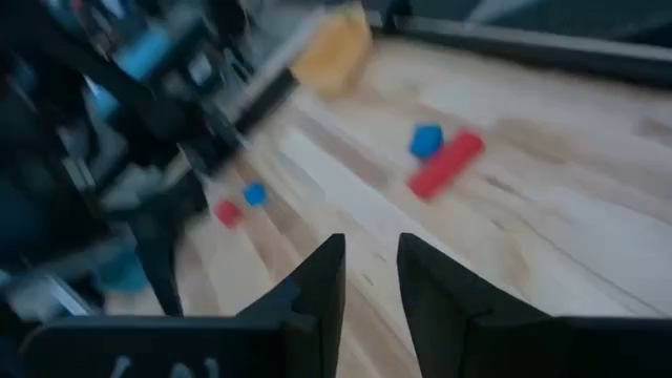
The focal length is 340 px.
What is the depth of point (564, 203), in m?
0.30
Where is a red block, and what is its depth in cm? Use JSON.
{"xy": [446, 164], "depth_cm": 37.3}
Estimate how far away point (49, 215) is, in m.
0.20
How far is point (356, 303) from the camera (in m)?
0.36
